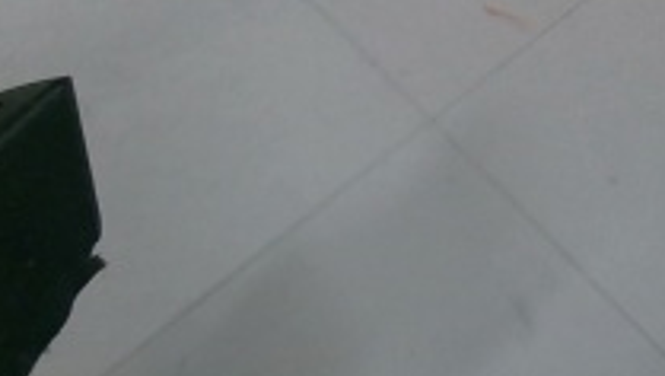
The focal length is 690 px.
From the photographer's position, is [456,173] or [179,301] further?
[456,173]

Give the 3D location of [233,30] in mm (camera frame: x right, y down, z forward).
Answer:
(-24, -39, 172)

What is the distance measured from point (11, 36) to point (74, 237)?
0.099 meters

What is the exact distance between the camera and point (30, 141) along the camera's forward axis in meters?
0.076

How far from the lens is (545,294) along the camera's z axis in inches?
5.92

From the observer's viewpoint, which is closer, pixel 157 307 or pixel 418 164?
pixel 157 307

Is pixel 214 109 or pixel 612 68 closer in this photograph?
pixel 214 109

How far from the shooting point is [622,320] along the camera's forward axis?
150mm

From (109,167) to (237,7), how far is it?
52 mm

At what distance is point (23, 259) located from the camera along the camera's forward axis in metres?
0.076

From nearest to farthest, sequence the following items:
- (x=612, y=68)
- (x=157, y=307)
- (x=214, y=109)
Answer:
(x=157, y=307)
(x=214, y=109)
(x=612, y=68)

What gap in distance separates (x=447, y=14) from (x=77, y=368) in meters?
0.121

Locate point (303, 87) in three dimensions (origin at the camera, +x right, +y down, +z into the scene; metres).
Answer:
(-0.007, -0.024, 0.167)

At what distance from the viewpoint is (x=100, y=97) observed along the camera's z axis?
0.159m

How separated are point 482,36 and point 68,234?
5.06 inches

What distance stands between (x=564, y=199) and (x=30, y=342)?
0.402 ft

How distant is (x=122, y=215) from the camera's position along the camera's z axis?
5.81 inches

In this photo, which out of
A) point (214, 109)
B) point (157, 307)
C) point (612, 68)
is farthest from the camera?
point (612, 68)

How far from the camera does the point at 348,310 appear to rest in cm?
14.4

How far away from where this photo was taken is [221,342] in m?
0.138

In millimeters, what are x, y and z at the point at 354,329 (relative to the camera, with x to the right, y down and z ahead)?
(5, 29, 142)

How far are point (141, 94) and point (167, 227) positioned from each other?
0.034 meters

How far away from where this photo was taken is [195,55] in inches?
6.56
